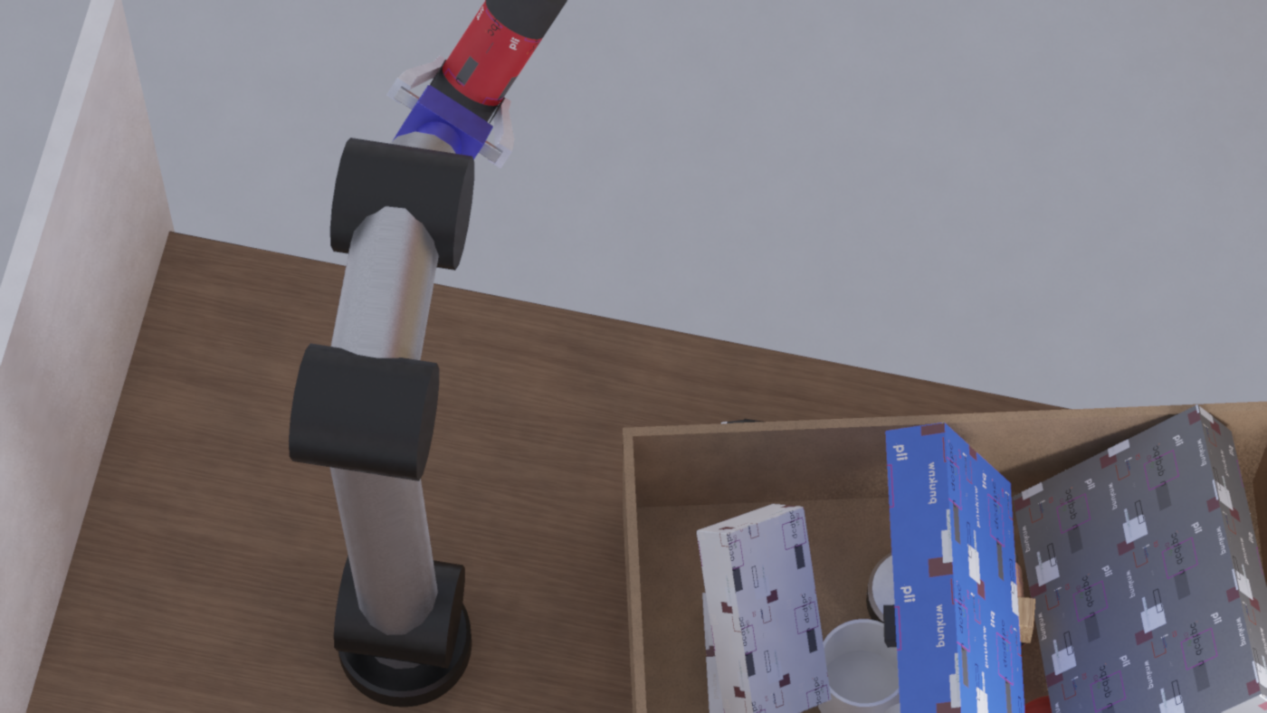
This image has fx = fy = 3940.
What's the length of the vector from the box @ 764,612 to the bottle @ 495,52? No need to be exact. Spell it out.
fifty-four centimetres
In this picture, how far from the camera is the box @ 764,612? No need to be exact. Spell it out.
three hundred forty-five centimetres
Let me know the depth of point 1198,531. No need to be exact. Spell it out.
three hundred forty-six centimetres
What's the 3D distance the mug @ 860,669 to point 1231,549? No need to be exact. Spell it out.
thirty-seven centimetres
Work out how far point 1198,531 is from point 813,364. No need to be exact. Spell it out.
forty-six centimetres
What is the Euclidean distance between point 408,161 and point 496,410? No need to be exact. Spell it out.
fifty-eight centimetres
Report the point-to-point distance between point 629,615 and point 329,411. No need to be exact. Spell it out.
sixty centimetres
